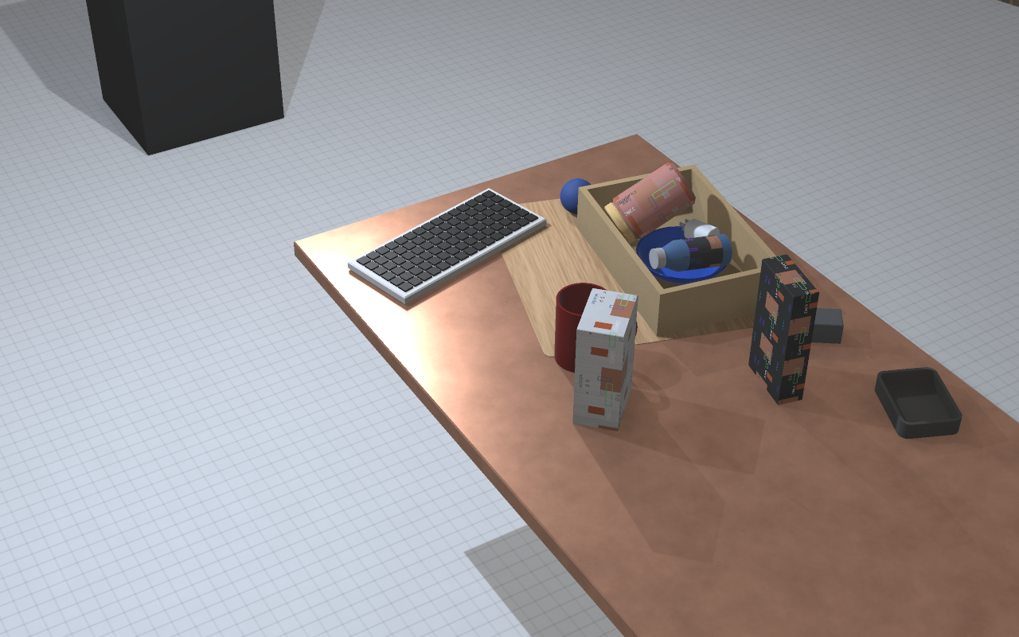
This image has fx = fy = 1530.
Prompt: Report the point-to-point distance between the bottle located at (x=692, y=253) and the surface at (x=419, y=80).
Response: 2.21 m

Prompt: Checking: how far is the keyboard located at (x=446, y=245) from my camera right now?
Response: 2.34 m

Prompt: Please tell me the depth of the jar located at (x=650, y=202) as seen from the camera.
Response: 2.29 m

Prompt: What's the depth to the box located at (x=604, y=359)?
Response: 1.96 m

